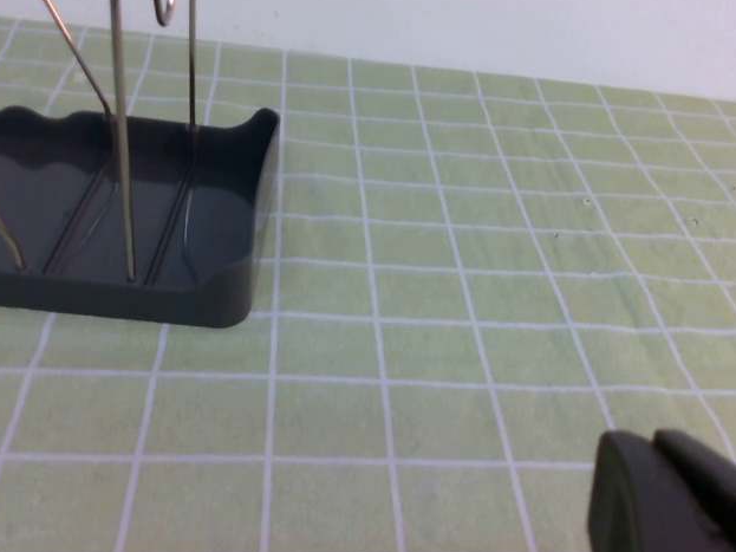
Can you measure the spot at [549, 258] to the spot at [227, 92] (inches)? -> around 9.3 in
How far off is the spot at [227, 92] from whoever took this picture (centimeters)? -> around 48.0 cm
